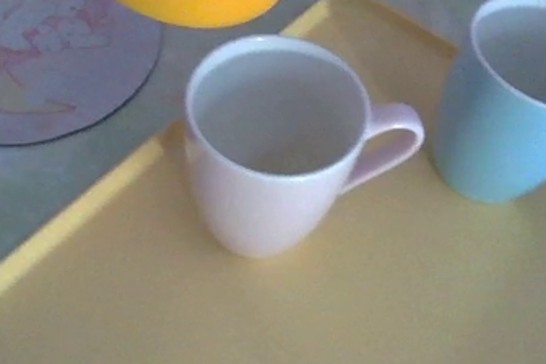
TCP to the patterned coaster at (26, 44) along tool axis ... 31.7 cm
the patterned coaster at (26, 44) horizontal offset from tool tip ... Left 15.4 cm
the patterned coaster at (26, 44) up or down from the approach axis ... Down
